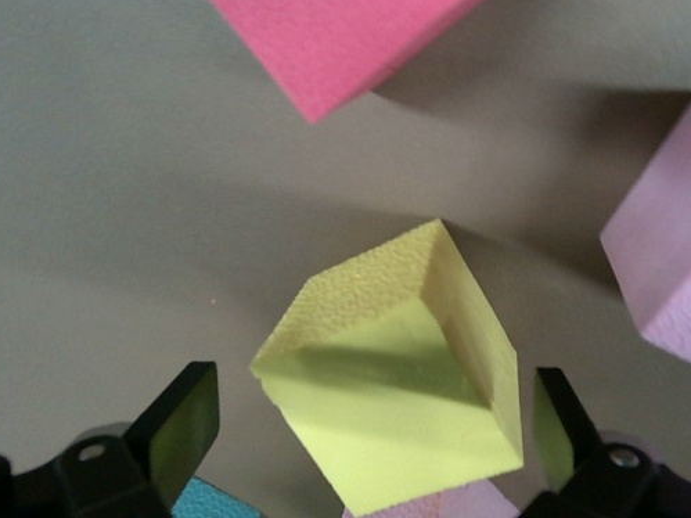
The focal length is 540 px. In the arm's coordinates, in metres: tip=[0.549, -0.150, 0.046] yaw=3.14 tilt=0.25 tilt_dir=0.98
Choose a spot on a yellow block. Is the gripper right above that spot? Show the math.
Yellow block: at (399, 387)
Where the gripper would land: (376, 394)
Gap right in the picture ≈ 0.009 m
Gap up in the picture ≈ 0.009 m
Picture right, in the arm's axes = (cos(yaw), sin(yaw)) = (cos(3.14), sin(3.14)) = (-1.000, 0.002)
Picture up, in the arm's axes = (-sin(yaw), cos(yaw)) = (-0.002, -1.000)
Move = gap right × picture right + gap up × picture up = 0.009 × (-1.000, 0.002) + 0.009 × (-0.002, -1.000) = (-0.009, -0.009) m
New position = tip + move = (0.549, -0.150) + (-0.009, -0.009) = (0.540, -0.159) m
Distance to move = √((-0.009)² + (-0.009)²) = 0.013 m
Lined up (within 0.02 m)? 0.013 < 0.02, so yes
